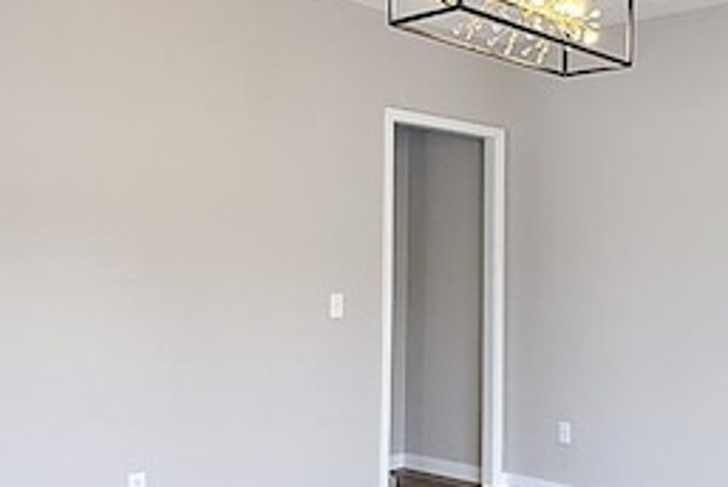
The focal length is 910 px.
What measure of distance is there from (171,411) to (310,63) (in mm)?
1853

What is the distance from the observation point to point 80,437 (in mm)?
4019

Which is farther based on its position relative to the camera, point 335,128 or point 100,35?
point 335,128

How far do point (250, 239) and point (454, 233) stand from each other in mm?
1965

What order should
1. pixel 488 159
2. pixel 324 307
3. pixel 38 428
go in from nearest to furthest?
pixel 38 428, pixel 324 307, pixel 488 159

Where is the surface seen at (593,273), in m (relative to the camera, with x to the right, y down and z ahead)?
(1.34, 0.17, 5.12)

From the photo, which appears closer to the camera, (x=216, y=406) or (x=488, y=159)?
(x=216, y=406)

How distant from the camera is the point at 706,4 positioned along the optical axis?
456cm

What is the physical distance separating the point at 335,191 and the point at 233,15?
3.22ft

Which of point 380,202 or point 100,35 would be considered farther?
point 380,202

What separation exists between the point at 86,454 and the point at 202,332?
0.73m

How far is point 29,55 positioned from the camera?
3932 mm

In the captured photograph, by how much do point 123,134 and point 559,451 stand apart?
3.00 meters

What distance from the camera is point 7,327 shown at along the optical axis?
3841 millimetres

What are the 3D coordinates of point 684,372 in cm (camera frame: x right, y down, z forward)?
(172, 69, 462)

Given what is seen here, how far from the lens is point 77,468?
4.01m

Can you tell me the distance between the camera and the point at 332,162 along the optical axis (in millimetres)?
4839

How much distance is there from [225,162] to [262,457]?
1451 mm

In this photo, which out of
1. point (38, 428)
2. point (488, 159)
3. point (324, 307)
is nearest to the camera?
point (38, 428)

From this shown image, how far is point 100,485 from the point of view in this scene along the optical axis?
4073mm

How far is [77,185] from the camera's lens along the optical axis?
13.2ft

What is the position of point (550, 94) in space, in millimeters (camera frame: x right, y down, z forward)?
(1135, -881, 5397)

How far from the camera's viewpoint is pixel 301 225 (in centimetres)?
473
